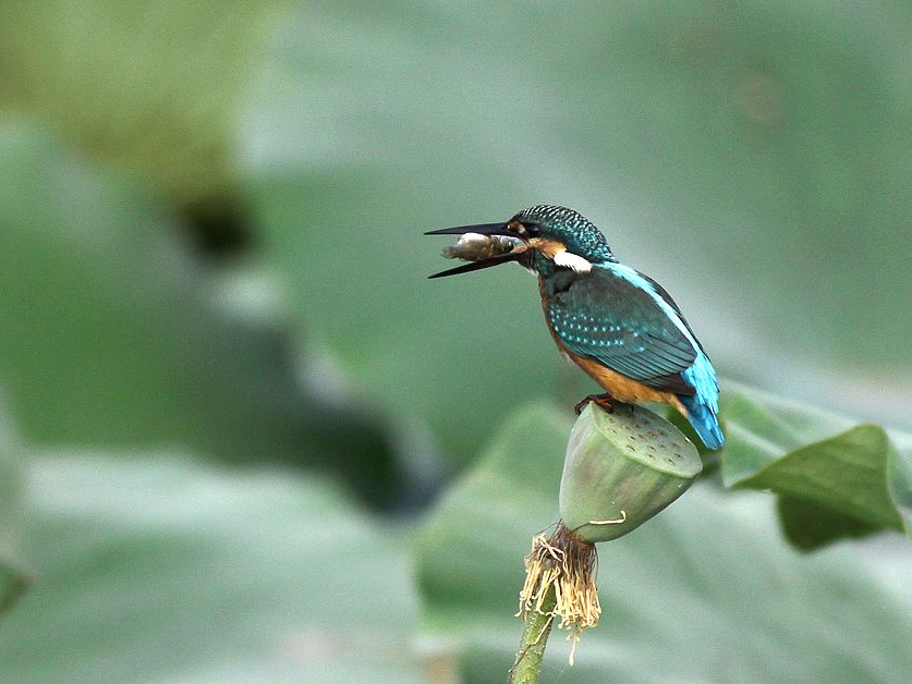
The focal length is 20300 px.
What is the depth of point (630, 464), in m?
6.72
